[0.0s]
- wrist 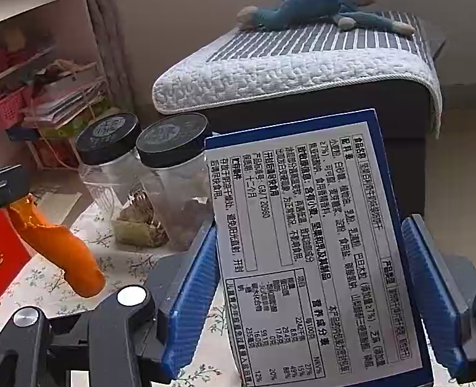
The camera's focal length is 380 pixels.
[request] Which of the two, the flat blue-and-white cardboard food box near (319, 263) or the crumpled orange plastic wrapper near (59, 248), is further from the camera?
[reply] The crumpled orange plastic wrapper
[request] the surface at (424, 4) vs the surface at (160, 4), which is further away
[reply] The surface at (160, 4)
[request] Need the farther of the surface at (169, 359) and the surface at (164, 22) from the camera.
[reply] The surface at (164, 22)
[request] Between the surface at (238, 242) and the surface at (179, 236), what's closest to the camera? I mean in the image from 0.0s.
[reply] The surface at (238, 242)
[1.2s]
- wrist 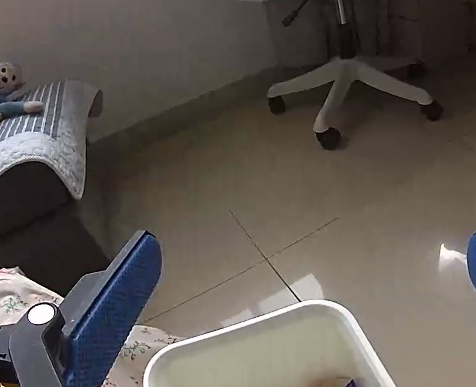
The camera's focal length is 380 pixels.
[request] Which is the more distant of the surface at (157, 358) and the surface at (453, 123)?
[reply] The surface at (453, 123)
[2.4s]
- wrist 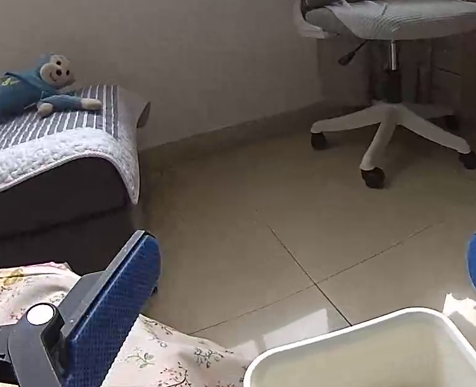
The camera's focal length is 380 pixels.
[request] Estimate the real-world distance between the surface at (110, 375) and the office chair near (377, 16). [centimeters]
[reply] 85.4 cm
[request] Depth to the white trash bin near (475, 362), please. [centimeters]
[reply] 28.5 cm
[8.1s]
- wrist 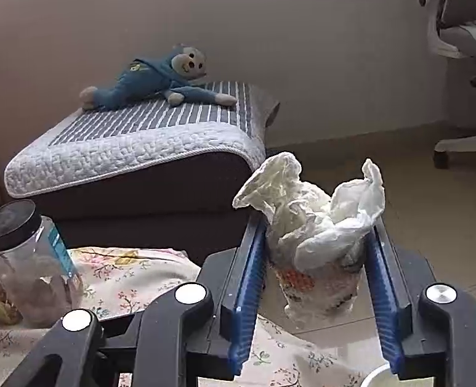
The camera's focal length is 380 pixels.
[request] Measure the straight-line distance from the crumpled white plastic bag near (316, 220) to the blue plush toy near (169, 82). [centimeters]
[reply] 91.6 cm
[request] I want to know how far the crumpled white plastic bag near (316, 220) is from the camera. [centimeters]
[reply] 10.9 cm
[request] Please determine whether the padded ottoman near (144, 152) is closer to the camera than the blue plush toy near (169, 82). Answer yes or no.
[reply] Yes
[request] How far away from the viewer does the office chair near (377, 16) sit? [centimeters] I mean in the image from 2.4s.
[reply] 76.0 cm
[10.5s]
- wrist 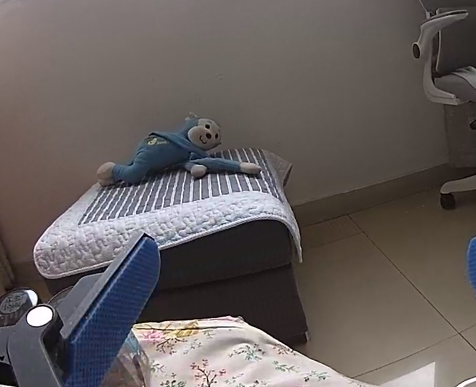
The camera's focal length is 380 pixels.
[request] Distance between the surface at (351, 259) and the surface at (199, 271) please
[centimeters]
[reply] 56.9 cm
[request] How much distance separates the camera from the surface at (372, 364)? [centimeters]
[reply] 72.8 cm
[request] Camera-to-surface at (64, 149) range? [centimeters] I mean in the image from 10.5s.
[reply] 126.9 cm
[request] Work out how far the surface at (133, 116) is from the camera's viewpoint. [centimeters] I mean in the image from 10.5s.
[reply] 124.9 cm
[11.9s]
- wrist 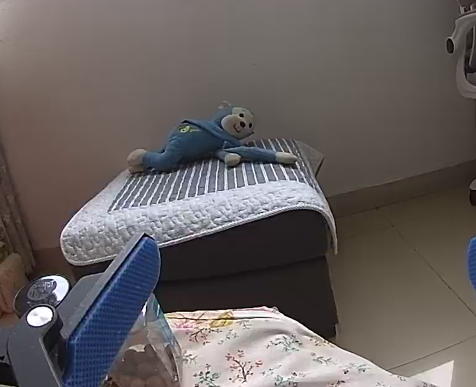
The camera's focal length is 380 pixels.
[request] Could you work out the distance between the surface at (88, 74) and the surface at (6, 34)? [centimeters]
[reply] 40.9 cm
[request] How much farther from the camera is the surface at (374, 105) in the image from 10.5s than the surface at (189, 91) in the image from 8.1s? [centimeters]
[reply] 40.6 cm
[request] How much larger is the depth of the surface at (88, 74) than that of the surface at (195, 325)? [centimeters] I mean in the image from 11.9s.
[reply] 63.4 cm
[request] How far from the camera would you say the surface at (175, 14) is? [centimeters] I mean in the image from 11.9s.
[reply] 114.4 cm
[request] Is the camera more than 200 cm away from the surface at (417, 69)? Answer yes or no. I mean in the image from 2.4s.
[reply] No
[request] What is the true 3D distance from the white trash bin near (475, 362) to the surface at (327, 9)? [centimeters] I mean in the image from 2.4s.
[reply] 95.0 cm
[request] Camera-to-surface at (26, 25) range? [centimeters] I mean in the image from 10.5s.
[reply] 111.7 cm
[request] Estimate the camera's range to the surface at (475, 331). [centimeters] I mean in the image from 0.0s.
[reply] 6.6 cm
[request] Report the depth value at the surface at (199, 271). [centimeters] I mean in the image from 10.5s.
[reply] 73.6 cm
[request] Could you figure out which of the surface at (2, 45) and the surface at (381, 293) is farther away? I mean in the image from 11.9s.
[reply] The surface at (2, 45)
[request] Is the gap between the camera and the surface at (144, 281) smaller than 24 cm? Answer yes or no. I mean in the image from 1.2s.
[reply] Yes
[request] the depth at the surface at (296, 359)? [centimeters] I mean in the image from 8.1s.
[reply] 40.3 cm
